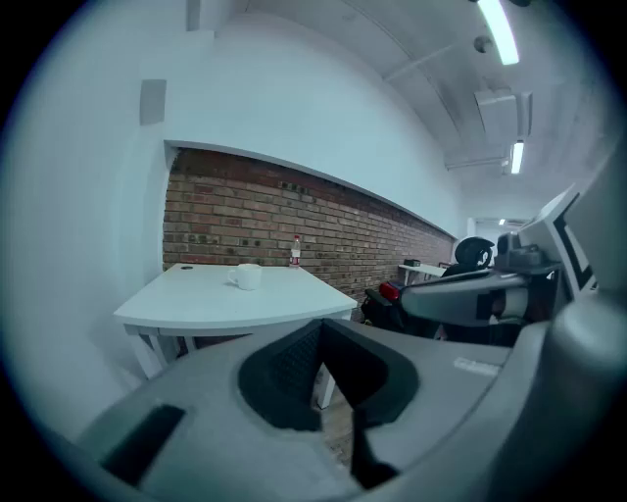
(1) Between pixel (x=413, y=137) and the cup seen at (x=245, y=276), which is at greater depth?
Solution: Pixel (x=413, y=137).
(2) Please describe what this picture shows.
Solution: The picture shows a fisheye view from a gripper in an indoor room, with a white mug and a bottle on a white table beside a wall of exposed brick.
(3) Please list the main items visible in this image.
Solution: Tables, mug, bottle, brick wall, ceiling lights, gripper
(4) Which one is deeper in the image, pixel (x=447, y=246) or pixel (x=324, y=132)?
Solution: Pixel (x=447, y=246).
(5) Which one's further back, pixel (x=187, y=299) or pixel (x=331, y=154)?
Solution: Pixel (x=331, y=154).
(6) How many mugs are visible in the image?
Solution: There is one mug visible.
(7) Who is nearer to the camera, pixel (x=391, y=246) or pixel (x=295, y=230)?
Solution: Pixel (x=295, y=230).
